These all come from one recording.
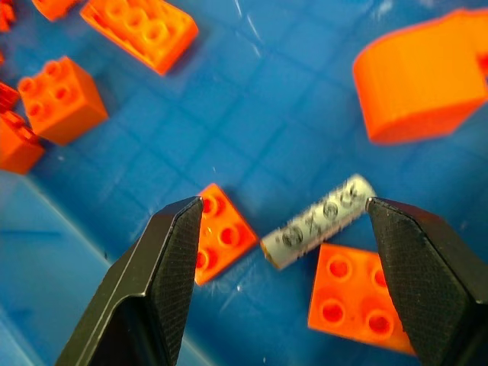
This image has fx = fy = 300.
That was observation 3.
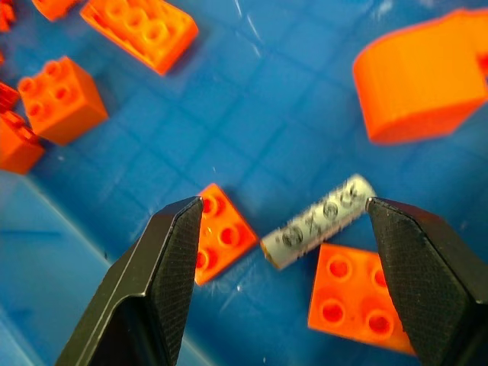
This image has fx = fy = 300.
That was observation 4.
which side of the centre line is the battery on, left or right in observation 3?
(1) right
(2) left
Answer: 1
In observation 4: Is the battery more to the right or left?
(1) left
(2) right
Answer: 2
